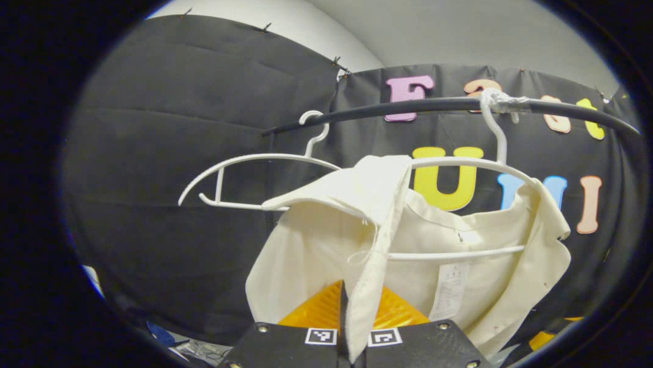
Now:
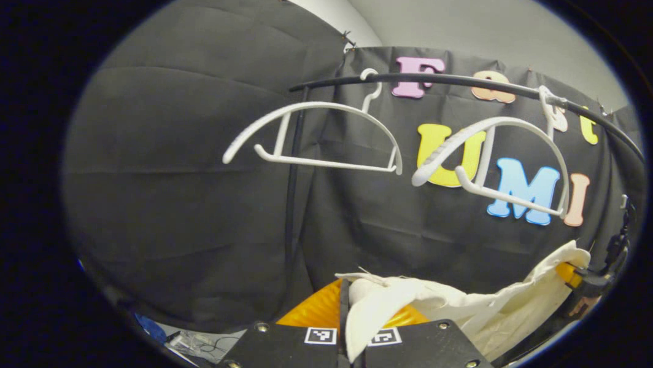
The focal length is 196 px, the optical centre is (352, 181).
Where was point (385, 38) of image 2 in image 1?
[384, 58]
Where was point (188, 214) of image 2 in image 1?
[193, 243]
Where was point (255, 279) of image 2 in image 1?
hidden
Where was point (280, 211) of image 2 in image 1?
hidden
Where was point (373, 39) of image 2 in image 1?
[371, 61]
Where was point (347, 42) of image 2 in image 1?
[339, 69]
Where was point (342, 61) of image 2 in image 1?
[335, 90]
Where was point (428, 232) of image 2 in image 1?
hidden
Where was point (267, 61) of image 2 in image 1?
[257, 99]
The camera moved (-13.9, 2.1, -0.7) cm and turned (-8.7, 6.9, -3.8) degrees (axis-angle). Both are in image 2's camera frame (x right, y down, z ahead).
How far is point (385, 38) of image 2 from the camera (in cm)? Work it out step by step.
In image 1: (384, 58)
Lens distortion: too large to triangulate
Depth ~ 200.7 cm
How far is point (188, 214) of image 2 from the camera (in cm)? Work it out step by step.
In image 1: (193, 243)
Lens distortion: too large to triangulate
Depth ~ 55.4 cm
